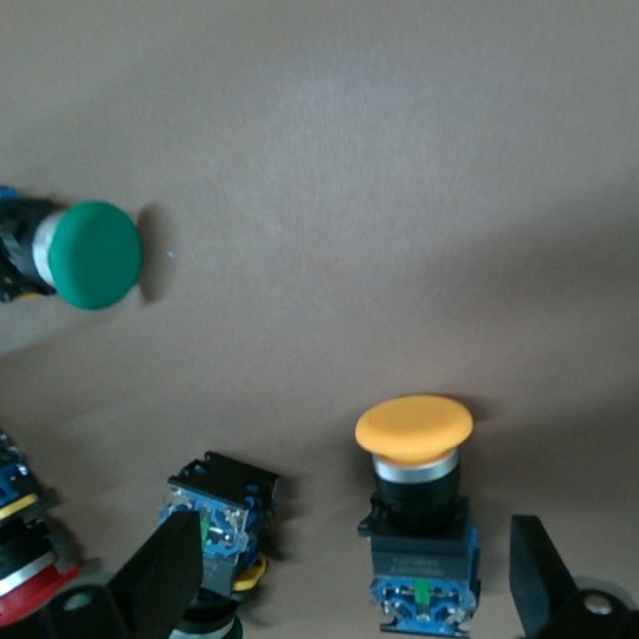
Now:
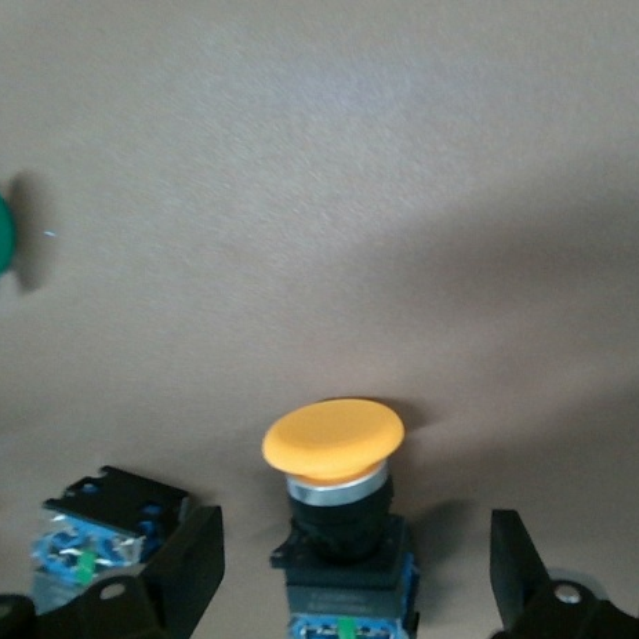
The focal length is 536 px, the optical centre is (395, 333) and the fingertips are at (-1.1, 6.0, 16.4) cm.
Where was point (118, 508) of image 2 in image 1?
[226, 485]
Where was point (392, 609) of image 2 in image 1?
[462, 572]
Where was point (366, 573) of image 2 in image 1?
[440, 541]
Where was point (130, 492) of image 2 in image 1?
[233, 473]
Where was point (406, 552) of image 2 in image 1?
[472, 527]
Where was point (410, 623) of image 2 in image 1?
[475, 586]
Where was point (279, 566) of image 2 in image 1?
[365, 535]
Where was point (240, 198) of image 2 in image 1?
[333, 225]
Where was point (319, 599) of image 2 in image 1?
[400, 563]
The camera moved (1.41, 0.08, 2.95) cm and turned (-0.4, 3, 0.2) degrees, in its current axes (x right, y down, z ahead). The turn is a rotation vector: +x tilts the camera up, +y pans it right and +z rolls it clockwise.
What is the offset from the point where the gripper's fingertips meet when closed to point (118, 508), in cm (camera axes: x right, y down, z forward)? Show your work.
In image 1: (226, 485)
Lens distortion: small
Without the rotation = (226, 485) rotated by (0.4, -3, -0.2) degrees = (196, 484)
Parallax in x = 196 − 118 = 78 px
Pixels from centre = 196 − 395 = -199 px
Depth = (focal length × move right − pixels from centre × move ahead) / parallax = (536 × 1.41 − (-199) × 2.95) / 78 = (755.76 − (-587.05)) / 78 = 1342.81 / 78 = 17.2 cm
Right of the camera = (x − centre x) × depth / focal length = (118 − 395) × 17.2 / 536 = -8.9 cm
Down from the camera = (y − centre y) × depth / focal length = (508 − 333) × 17.2 / 536 = 5.6 cm
From the fingertips = (right, down, depth) − fingertips = (-8.9, 5.6, 17.2) − (-1.1, 6.0, 16.4) = (-7.8, -0.4, 0.8) cm
Is that point where the fingertips would close? no
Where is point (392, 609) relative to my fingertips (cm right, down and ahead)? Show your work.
In image 1: (462, 572)
Lens distortion: small
Without the rotation = (462, 572) rotated by (0.4, -3, -0.2) degrees = (434, 566)
Parallax in y = 566 − 609 = -43 px
Pixels from centre = 566 − 333 = 233 px
Depth = (focal length × move down − pixels from centre × move ahead) / parallax = (536 × 0.08 − 233 × 2.95) / (-43) = (42.88 − 687.35) / (-43) = -644.47 / (-43) = 15.0 cm
Right of the camera = (x − centre x) × depth / focal length = (392 − 395) × 15.0 / 536 = -0.1 cm
Down from the camera = (y − centre y) × depth / focal length = (609 − 333) × 15.0 / 536 = 7.7 cm
From the fingertips = (right, down, depth) − fingertips = (-0.1, 7.7, 15.0) − (-1.1, 6.0, 16.4) = (1.0, 1.7, -1.4) cm
Is that point where the fingertips would close? maybe
